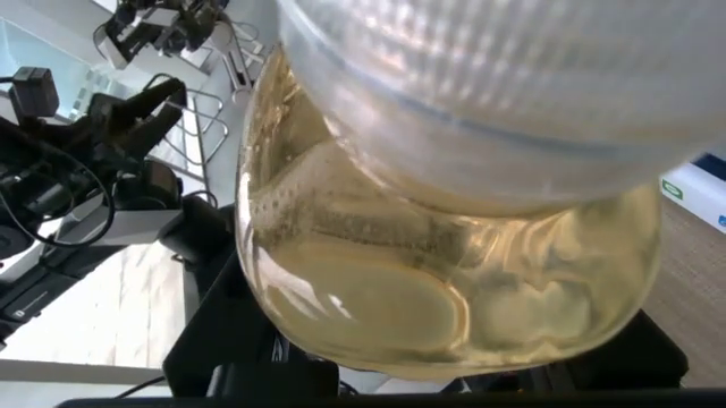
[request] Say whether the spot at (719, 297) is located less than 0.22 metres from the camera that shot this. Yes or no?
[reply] no
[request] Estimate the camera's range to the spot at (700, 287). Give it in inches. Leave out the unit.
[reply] 11.2
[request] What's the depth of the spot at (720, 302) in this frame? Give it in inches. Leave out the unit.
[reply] 10.8
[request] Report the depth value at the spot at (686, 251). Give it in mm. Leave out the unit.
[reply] 297
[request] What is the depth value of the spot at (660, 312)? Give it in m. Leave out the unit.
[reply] 0.292
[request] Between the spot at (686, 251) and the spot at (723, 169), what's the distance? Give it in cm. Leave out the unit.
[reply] 7.5
